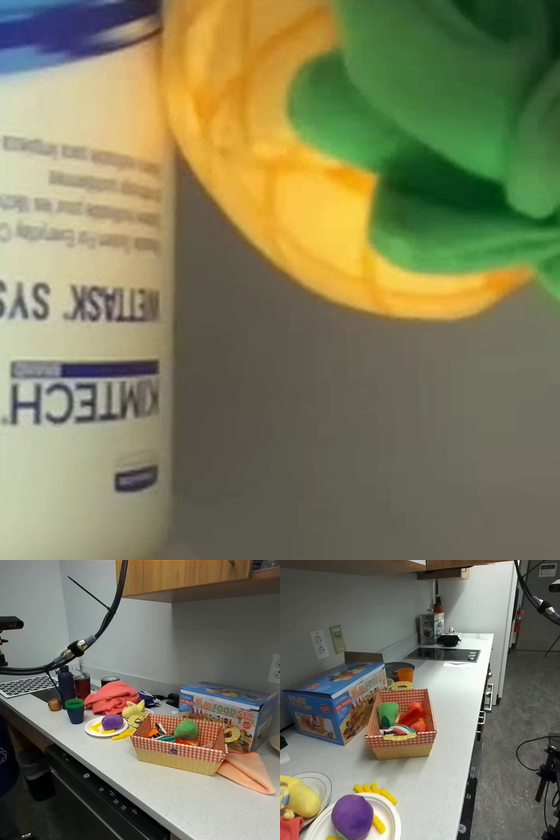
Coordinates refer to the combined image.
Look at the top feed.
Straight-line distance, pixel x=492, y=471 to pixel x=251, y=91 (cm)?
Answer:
22
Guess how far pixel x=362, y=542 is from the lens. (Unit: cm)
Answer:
42
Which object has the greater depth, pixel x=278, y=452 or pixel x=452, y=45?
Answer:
pixel x=278, y=452
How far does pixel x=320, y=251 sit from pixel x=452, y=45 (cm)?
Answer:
7
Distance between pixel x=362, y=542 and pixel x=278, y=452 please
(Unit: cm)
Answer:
4
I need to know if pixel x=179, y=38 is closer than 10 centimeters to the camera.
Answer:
No
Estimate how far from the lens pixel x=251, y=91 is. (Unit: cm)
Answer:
22
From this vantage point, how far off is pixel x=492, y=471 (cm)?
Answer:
41
